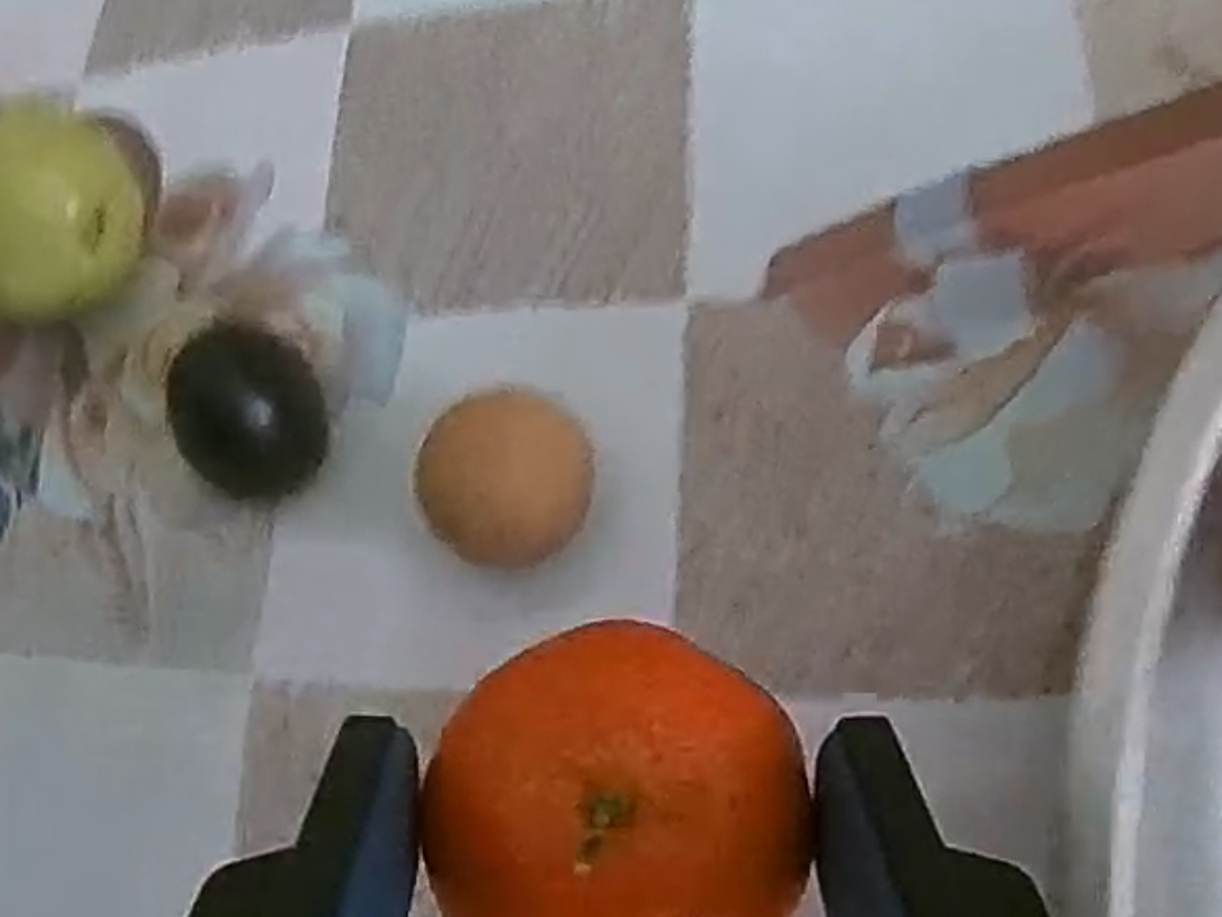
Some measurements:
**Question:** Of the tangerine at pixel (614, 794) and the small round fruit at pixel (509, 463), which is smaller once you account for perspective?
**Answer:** small round fruit

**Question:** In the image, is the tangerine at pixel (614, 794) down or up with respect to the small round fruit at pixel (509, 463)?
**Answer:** down

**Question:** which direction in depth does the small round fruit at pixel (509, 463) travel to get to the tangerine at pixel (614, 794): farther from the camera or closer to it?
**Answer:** closer

